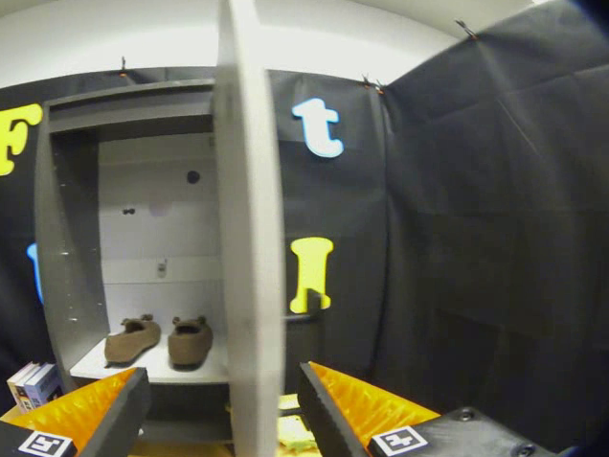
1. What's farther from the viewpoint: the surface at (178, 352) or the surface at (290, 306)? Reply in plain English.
Farther: the surface at (290, 306)
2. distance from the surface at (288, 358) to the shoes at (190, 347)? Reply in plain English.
My estimate is 59.4 cm.
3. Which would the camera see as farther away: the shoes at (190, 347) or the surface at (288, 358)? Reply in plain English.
the surface at (288, 358)
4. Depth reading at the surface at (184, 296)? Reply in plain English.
74.3 cm, roughly.
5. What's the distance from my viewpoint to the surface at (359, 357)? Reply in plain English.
That's 113.1 cm.
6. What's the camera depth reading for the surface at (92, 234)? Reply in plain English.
Somewhere near 63.1 cm.
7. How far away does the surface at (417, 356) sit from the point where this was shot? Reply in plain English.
It's 98.8 cm away.
